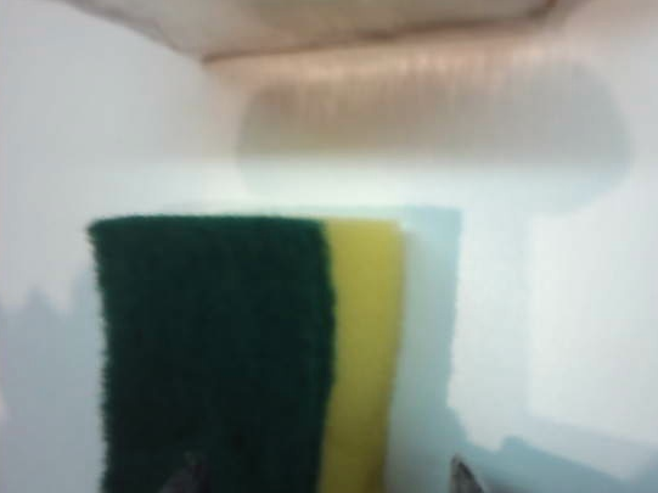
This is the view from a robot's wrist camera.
* **Cam-frame gripper up/down to face the sponge near (251, 329):** Up
* **L/R of the sponge near (251, 329) w.r.t. gripper:** Left
* **fingertip advance needed to reach the sponge near (251, 329):** 0.023 meters
